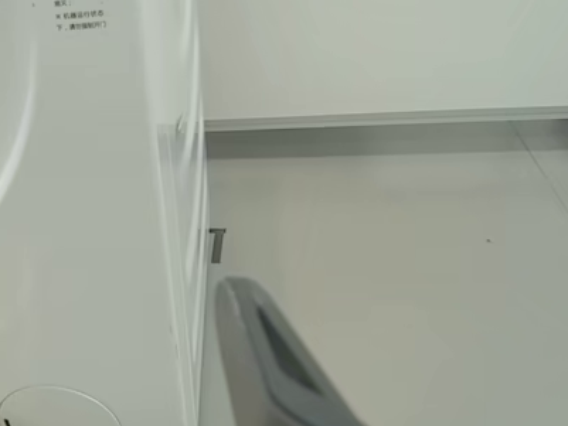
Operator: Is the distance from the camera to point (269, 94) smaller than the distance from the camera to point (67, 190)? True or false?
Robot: False
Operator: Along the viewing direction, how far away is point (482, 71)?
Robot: 1058 millimeters
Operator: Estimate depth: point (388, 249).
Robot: 937 millimeters
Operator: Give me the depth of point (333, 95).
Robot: 1057 millimeters
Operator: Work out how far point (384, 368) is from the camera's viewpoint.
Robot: 752 millimeters
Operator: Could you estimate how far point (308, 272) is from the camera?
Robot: 892 millimeters
